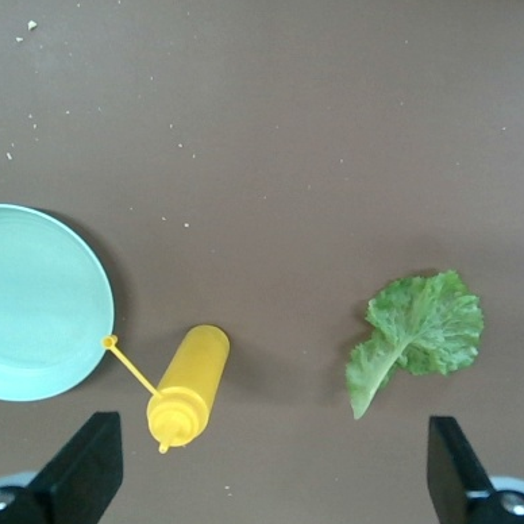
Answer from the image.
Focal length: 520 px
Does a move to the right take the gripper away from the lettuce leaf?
No
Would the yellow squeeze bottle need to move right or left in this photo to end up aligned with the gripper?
Right
